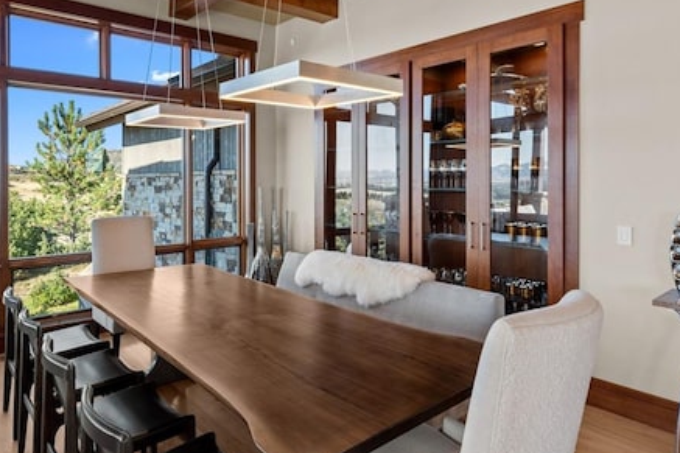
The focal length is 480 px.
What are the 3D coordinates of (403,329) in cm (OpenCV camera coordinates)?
(28, 45, 224)

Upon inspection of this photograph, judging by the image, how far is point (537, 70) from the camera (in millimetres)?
3371

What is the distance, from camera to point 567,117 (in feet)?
10.5

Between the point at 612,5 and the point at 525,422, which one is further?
the point at 612,5

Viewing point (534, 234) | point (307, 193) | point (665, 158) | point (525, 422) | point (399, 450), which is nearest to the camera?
point (525, 422)

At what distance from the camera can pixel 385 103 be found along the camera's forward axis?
14.0 ft

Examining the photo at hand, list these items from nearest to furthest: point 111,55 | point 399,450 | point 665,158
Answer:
point 399,450 → point 665,158 → point 111,55

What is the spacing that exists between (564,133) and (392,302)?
1.67 metres

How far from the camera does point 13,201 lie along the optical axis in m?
3.77

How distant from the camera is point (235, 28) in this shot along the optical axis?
5.05 meters

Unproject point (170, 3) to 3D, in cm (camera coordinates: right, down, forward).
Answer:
(-168, -220, 442)

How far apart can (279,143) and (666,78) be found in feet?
12.2

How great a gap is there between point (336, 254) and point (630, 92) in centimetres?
200

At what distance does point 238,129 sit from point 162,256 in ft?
5.43

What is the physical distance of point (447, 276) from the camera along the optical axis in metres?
4.00

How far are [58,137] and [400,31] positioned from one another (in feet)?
10.5

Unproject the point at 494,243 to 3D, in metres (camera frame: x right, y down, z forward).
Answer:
(1.10, 0.11, 3.63)

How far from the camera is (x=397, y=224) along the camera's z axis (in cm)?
425

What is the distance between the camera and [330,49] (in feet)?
15.9

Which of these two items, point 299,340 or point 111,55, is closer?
point 299,340

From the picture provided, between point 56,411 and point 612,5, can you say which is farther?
point 612,5

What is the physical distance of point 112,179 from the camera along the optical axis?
437cm

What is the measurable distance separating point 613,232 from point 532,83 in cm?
112
